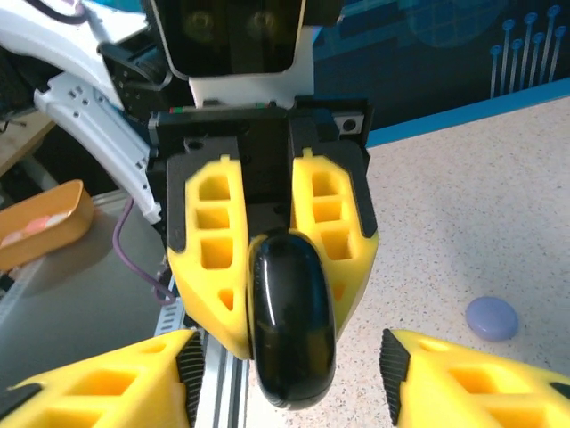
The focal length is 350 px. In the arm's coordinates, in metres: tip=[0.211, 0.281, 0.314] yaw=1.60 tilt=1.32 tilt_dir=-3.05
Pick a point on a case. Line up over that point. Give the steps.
Case: pixel (290, 330)
Spot straight below the gripper: (291, 347)
Error right in the image ≈ 0.004 m
Error up in the image ≈ -0.005 m, after correcting for the viewing angle (in raw pixels, the point is above the landing spot)
Image right, in the arm's axes = (cos(yaw), sin(yaw)) = (cos(1.60), sin(1.60)) = (-0.029, 1.000)
Image up, in the arm's axes = (-sin(yaw), cos(yaw)) = (-1.000, -0.029)
Move = error right * image right + error up * image up = 0.004 * (-0.029, 1.000) + (-0.005) * (-1.000, -0.029) = (0.005, 0.004) m
New position = tip + move = (0.211, 0.281) + (0.005, 0.004) = (0.216, 0.285) m
Distance to move = sqrt(0.005^2 + 0.004^2) = 0.006 m
Lined up to begin with (within 0.02 m)? 0.006 < 0.02, so yes
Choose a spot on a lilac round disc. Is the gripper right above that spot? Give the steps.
Lilac round disc: pixel (492, 318)
Spot straight below the gripper: (291, 347)
Error right in the image ≈ 0.146 m
Error up in the image ≈ 0.160 m
Image right, in the arm's axes = (cos(yaw), sin(yaw)) = (cos(1.60), sin(1.60)) = (-0.029, 1.000)
Image up, in the arm's axes = (-sin(yaw), cos(yaw)) = (-1.000, -0.029)
Move = error right * image right + error up * image up = 0.146 * (-0.029, 1.000) + 0.160 * (-1.000, -0.029) = (-0.164, 0.141) m
New position = tip + move = (0.211, 0.281) + (-0.164, 0.141) = (0.047, 0.422) m
Distance to move = sqrt((-0.164)^2 + 0.141^2) = 0.216 m
Lined up (within 0.02 m)? 0.216 >= 0.02, so no
